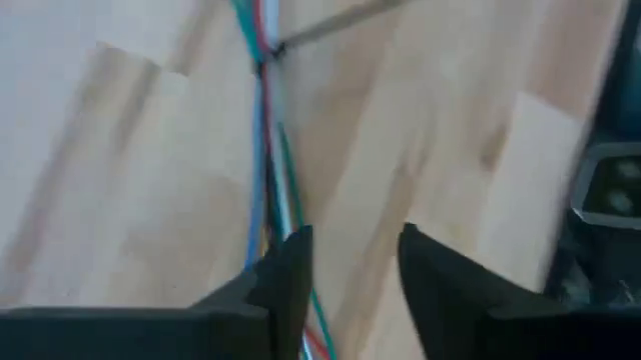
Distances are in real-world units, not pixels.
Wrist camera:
Judging from the image, how far is the point at (245, 305) from the point at (202, 245)? About 4.7in.
Nearer to camera: the point at (245, 305), or the point at (155, 290)? The point at (245, 305).
Does the point at (59, 82) fall at a range of less than 10in from the camera? Yes or no? Yes.
